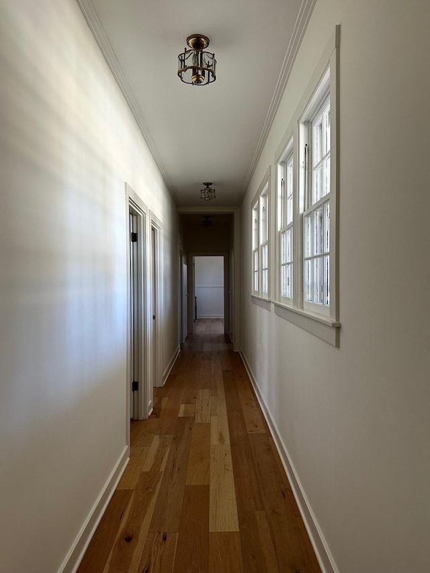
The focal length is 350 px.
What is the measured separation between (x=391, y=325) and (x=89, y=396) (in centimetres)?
144

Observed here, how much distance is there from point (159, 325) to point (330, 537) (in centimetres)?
306

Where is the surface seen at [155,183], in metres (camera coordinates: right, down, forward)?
(-0.68, -1.17, 3.97)

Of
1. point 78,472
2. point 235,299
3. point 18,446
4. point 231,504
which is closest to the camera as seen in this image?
point 18,446

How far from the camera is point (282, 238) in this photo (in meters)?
2.79

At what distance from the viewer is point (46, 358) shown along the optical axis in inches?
51.6

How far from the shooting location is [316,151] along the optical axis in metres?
1.95

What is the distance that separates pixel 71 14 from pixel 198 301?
1107 centimetres

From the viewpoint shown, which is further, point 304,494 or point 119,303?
point 119,303

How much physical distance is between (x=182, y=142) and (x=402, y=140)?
293 centimetres

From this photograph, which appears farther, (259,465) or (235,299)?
(235,299)

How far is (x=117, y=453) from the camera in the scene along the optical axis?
2.27m

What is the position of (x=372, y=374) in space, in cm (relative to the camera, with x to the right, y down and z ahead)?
(48, 27, 107)

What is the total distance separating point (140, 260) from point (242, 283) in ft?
9.89

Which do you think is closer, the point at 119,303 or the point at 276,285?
the point at 119,303

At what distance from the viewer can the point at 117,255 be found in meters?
2.29

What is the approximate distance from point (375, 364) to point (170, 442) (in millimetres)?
2158

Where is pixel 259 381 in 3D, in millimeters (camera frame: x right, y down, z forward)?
(478, 1036, 3791)

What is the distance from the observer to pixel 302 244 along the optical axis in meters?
2.09

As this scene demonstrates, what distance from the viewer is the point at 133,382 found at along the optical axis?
3209 mm

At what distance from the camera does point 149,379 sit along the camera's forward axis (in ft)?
11.0

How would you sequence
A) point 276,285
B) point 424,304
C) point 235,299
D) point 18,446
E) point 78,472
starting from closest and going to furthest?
1. point 424,304
2. point 18,446
3. point 78,472
4. point 276,285
5. point 235,299

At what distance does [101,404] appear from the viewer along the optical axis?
1.94 meters
